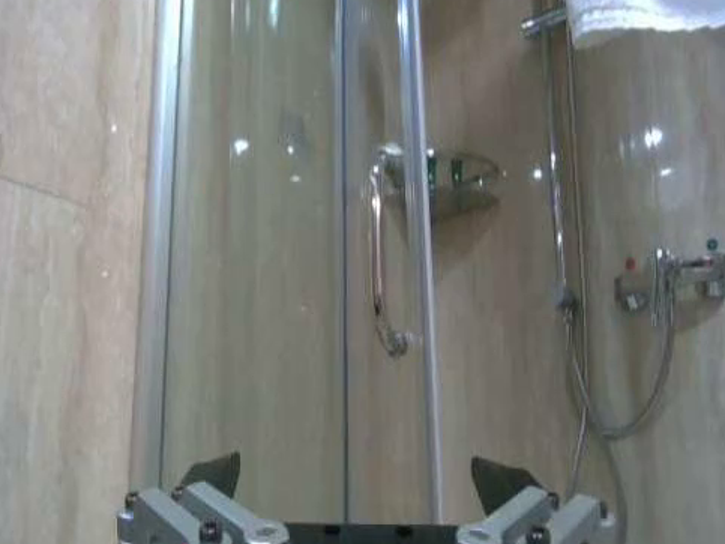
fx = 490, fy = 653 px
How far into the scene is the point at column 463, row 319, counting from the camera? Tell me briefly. About 1.341 metres.
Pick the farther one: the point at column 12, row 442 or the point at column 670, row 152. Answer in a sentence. The point at column 670, row 152 is the farther one.
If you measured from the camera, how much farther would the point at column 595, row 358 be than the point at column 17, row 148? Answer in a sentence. My estimate is 0.500 metres.
